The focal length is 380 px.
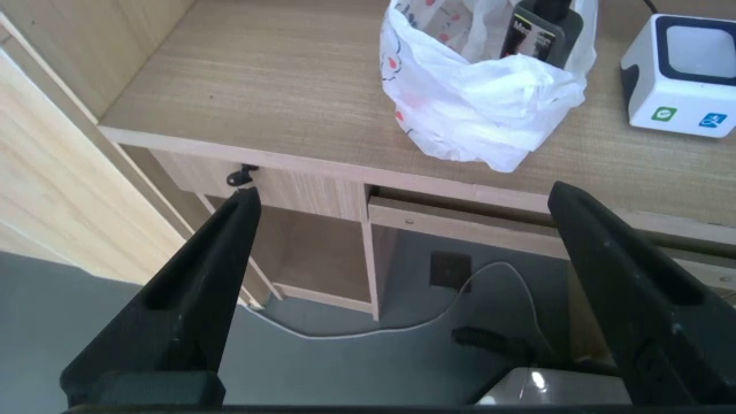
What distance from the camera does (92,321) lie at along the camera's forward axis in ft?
3.600

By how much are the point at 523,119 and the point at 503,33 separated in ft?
0.863

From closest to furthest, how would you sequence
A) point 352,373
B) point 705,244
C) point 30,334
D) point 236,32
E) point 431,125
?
point 431,125
point 705,244
point 236,32
point 352,373
point 30,334

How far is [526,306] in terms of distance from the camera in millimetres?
1028

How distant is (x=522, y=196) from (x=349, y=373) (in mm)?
746

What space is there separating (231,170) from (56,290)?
1.066m

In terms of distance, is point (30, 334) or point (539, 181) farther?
point (30, 334)

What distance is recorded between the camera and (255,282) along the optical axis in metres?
0.960

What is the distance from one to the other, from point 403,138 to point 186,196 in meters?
0.404

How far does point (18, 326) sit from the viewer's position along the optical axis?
1093mm

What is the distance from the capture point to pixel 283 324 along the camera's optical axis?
102.9cm

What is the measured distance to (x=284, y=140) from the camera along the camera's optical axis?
41.9 centimetres

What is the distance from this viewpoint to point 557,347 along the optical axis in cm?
96.9

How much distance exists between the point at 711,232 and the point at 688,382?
0.407 m

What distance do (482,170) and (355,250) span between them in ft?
2.107

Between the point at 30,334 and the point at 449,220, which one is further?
the point at 30,334

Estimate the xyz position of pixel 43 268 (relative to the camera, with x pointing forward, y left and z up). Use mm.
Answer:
(1193, 1035, -175)

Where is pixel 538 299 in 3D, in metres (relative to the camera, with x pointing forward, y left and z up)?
(1.038, -0.478, -0.238)

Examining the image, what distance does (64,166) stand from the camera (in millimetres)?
513

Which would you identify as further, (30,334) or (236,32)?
(30,334)

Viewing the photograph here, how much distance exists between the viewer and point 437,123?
34.5 centimetres

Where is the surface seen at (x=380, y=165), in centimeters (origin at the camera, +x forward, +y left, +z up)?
(39.9, -1.4, 5.2)

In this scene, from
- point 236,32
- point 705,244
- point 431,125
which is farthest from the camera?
point 236,32
